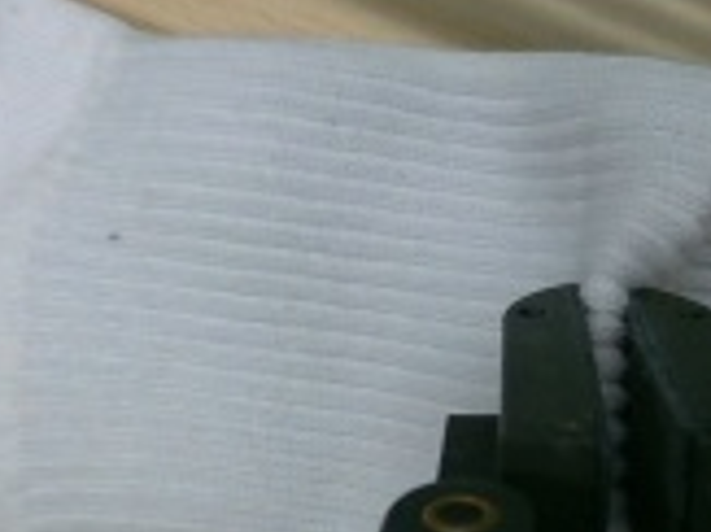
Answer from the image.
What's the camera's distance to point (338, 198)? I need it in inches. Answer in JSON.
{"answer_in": 5}
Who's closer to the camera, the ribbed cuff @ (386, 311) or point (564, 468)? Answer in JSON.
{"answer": "point (564, 468)"}
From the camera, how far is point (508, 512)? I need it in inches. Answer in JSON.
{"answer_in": 3}
